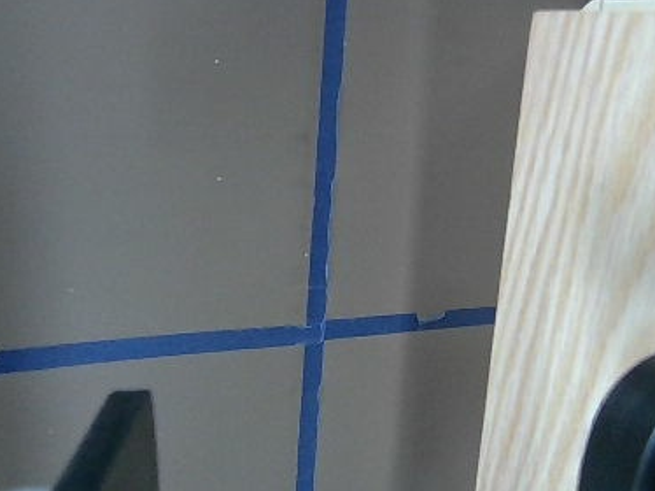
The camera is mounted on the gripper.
What direction, left or right, puts the gripper in line with the handle at (648, 479)? -> Right
